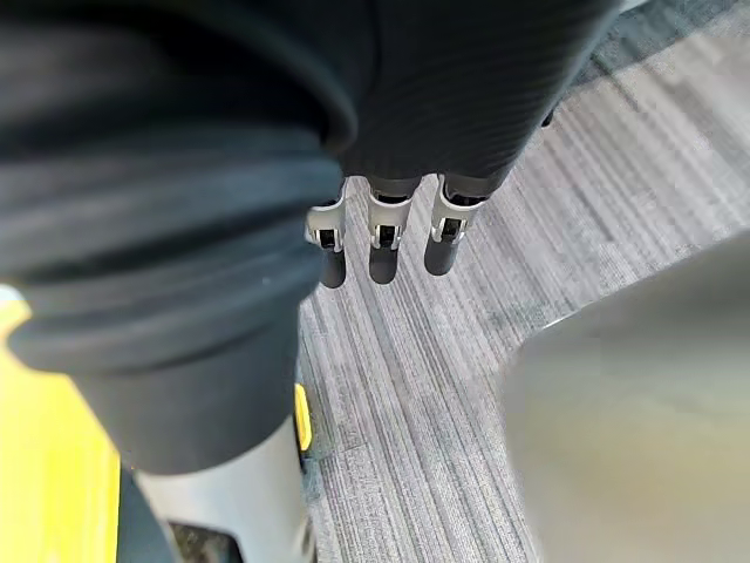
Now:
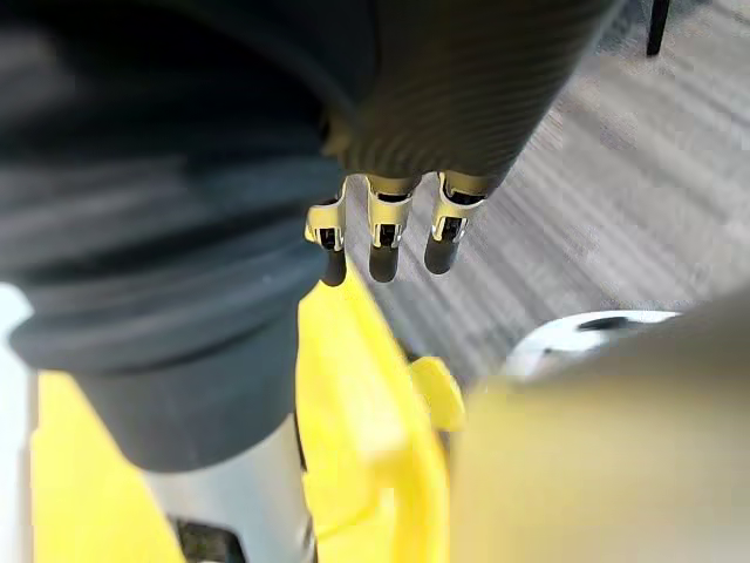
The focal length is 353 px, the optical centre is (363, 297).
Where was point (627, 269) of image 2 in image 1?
[460, 327]
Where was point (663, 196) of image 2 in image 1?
[504, 269]
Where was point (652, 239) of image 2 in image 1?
[485, 306]
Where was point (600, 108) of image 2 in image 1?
hidden
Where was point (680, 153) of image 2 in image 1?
[528, 233]
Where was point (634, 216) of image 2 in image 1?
[478, 282]
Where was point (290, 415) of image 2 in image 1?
on the gripper
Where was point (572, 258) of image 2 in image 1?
[424, 308]
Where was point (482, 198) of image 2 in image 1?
on the gripper
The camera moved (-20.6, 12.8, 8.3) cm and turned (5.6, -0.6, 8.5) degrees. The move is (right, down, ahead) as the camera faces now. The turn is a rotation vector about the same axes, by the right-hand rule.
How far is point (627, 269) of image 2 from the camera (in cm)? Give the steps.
Same point in image 1: (460, 327)
Lens distortion: small
Without the rotation = (460, 327) rotated by (-5.6, 0.6, -8.5) degrees = (471, 347)
Disparity in x = 471 - 627 = -156 px
Pixels from centre = 471 - 363 = 108 px
Depth = (focal length × move right - pixels from centre × move ahead) / disparity = (353 × (-20.6) - 108 × 8.3) / (-156) = (-7271.8 - 896.4) / (-156) = -8168.2 / (-156) = 52.4 cm
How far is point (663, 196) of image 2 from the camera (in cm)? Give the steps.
Same point in image 1: (504, 269)
Lens distortion: small
Without the rotation = (504, 269) rotated by (-5.6, 0.6, -8.5) degrees = (504, 283)
Disparity in x = 504 - 663 = -159 px
Pixels from centre = 504 - 363 = 141 px
Depth = (focal length × move right - pixels from centre × move ahead) / disparity = (353 × (-20.6) - 141 × 8.3) / (-159) = (-7271.8 - 1170.3) / (-159) = -8442.1 / (-159) = 53.1 cm
